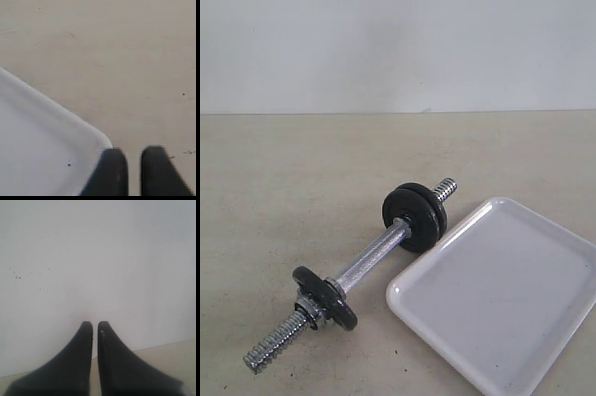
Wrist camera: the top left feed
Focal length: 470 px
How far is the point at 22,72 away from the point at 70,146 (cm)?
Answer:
approximately 11.6 centimeters
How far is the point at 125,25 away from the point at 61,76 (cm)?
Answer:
approximately 11.0 centimeters
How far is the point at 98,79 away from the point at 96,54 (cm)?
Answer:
approximately 4.4 centimeters
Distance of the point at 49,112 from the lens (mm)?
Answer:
approximately 408 millimeters
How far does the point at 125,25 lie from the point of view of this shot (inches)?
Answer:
approximately 20.5 inches
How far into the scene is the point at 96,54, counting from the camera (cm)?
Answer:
approximately 48.1 centimeters
